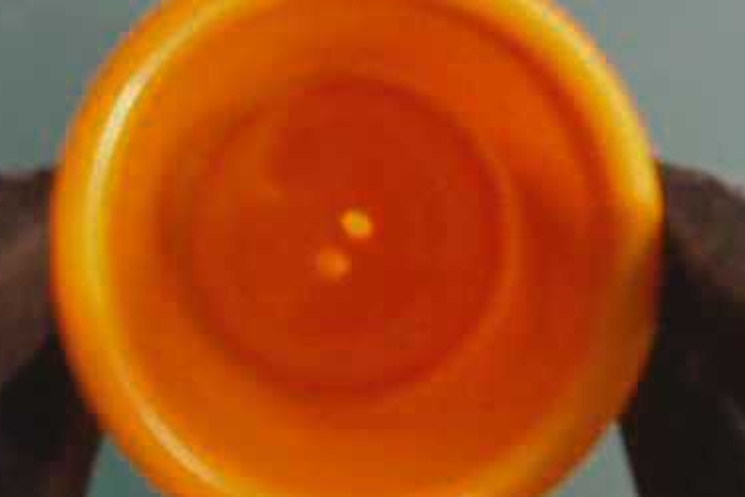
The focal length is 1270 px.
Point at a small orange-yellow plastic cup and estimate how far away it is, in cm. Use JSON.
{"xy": [239, 195], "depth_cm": 15.5}
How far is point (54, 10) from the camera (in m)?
0.243
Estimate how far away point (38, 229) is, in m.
0.113
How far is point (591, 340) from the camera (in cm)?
12.1
